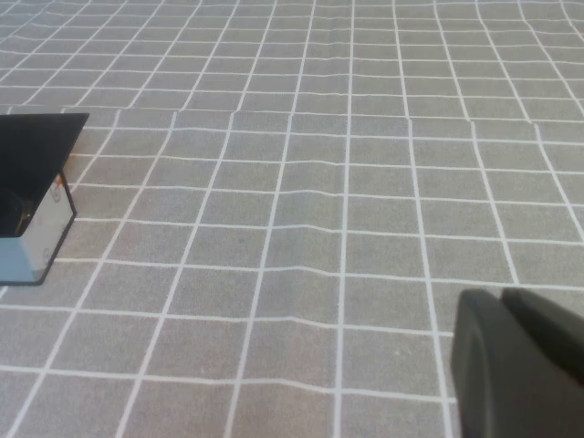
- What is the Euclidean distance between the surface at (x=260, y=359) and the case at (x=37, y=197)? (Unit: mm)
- About 166 mm apart.
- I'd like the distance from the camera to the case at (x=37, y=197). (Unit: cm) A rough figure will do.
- The depth is 33 cm.
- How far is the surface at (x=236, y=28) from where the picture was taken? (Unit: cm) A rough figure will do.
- Roughly 65 cm from the viewpoint.
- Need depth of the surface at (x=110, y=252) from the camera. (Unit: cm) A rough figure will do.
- Roughly 34 cm.
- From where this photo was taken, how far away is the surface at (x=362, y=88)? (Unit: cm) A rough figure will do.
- 52 cm, roughly.
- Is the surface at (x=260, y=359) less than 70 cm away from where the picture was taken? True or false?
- True.
